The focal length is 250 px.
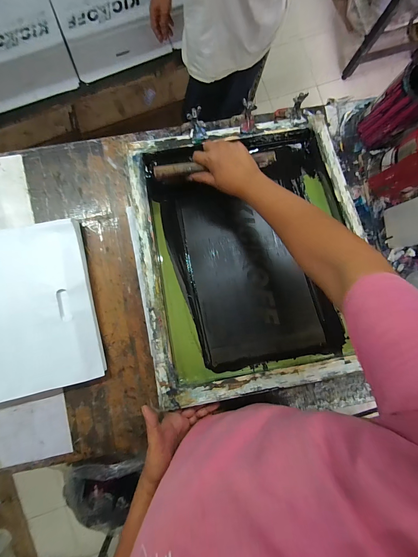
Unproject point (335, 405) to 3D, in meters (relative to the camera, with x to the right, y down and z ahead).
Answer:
(0.310, 0.311, 0.602)

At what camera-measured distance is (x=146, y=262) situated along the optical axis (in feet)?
1.612

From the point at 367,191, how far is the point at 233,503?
68.2 centimetres

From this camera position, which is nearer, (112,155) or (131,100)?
(112,155)

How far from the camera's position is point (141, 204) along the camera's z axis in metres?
0.520

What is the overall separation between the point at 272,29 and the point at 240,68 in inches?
4.52

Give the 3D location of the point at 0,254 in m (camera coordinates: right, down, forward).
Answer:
(-0.456, -0.052, 0.537)

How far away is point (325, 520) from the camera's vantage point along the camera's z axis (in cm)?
18.8

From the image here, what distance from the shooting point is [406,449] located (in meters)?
0.177

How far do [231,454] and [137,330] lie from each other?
1.179 ft

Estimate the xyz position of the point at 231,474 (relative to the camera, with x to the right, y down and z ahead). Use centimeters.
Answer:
(2.6, 22.5, 28.1)

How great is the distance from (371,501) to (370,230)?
1.976ft

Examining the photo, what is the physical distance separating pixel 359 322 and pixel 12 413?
2.335 feet

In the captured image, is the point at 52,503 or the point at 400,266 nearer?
the point at 400,266

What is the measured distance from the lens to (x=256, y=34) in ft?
2.108

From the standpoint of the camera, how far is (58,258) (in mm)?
548

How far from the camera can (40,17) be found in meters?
0.945

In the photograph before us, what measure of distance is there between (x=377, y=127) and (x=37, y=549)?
245.9 centimetres

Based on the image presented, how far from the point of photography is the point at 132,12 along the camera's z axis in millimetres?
986

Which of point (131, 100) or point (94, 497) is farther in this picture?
point (131, 100)

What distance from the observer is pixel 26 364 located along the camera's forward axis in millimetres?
539

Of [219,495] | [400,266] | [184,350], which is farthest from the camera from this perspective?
[400,266]

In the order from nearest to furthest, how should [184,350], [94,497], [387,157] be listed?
[184,350] → [387,157] → [94,497]
